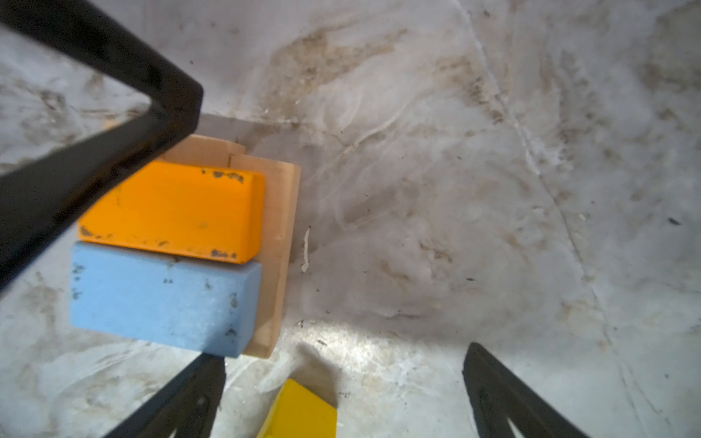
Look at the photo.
Someone meant to say 'the right one' of the orange block seen at (171, 208) and the yellow block seen at (301, 411), as the camera sees them, but said 'the left one' by mistake. Which did they intend, the yellow block seen at (301, 411) or the orange block seen at (171, 208)? The yellow block
Which piece, right or left, would the blue block seen at (163, 299) land in if the picture were sliced top to bottom at a point between the yellow block seen at (301, 411) and the blue block seen at (163, 299)? Left
To push the orange block seen at (171, 208) off the farther of the photo's left and right edges, which side of it do I poke, right or left? Left
In the picture, is moving to the blue block seen at (163, 299) from the centre a move towards or away from the right edge? Away from
